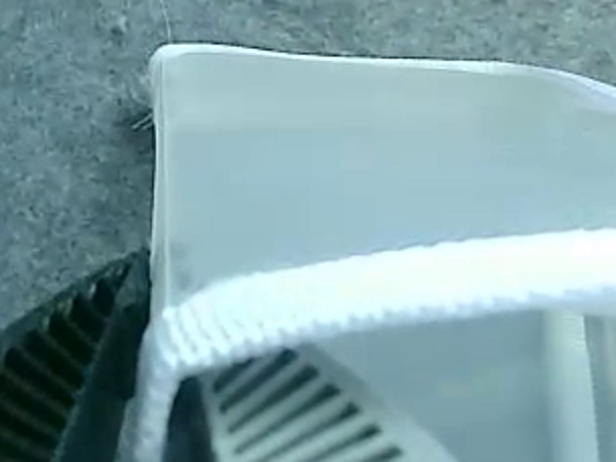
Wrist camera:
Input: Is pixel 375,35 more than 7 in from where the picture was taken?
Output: Yes.
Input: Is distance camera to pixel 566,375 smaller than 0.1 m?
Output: No.
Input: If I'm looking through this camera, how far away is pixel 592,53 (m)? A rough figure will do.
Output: 0.31 m from the camera.
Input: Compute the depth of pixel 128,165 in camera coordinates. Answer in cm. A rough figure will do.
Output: The depth is 29 cm.
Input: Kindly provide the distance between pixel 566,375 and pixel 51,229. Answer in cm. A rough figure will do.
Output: Somewhere around 16 cm.
